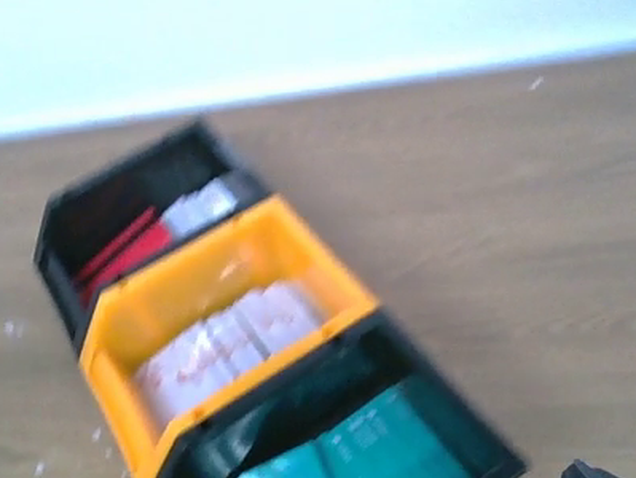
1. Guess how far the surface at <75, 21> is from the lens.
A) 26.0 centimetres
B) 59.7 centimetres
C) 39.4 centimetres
B
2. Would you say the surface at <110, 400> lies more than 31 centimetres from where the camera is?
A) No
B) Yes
B
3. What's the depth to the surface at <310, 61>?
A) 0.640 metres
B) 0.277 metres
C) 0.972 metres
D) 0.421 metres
A
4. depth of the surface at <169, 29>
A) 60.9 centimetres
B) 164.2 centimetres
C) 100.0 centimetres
A
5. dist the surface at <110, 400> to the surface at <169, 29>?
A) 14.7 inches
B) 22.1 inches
A
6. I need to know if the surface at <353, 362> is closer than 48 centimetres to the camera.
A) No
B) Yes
B
